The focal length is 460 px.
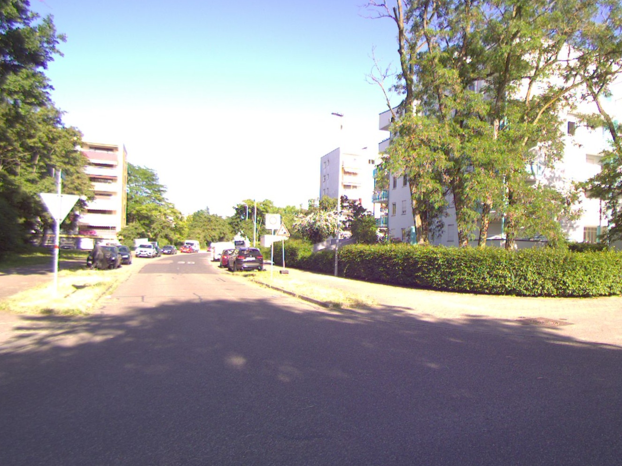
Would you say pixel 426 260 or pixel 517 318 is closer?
pixel 517 318

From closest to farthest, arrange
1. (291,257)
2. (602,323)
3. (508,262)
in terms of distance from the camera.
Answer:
(602,323) < (508,262) < (291,257)

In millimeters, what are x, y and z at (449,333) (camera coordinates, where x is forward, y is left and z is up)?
(8549, -2648, -1851)

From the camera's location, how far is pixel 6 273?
19.7 meters

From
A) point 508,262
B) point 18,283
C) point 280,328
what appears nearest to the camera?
point 280,328

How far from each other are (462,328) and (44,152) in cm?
4079

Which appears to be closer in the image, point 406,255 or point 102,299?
point 102,299

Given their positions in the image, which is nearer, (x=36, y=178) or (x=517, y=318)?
(x=517, y=318)

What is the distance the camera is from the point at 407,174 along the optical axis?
2264 cm

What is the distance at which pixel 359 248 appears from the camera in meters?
22.4

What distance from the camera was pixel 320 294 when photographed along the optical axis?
1459cm

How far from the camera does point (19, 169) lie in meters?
39.5

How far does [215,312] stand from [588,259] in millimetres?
12014

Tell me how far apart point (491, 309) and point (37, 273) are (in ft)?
60.0

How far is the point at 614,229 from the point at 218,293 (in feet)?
76.2

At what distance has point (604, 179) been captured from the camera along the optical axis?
80.1ft

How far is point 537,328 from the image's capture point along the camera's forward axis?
30.6 feet

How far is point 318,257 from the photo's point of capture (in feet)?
94.2

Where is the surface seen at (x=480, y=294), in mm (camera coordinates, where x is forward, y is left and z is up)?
(14791, -5634, -1956)

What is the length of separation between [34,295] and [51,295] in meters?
1.07

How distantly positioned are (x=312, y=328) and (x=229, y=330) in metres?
1.53

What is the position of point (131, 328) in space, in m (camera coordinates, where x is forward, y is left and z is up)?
(8.89, 3.27, -1.70)

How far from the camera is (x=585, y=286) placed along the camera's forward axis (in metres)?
14.5
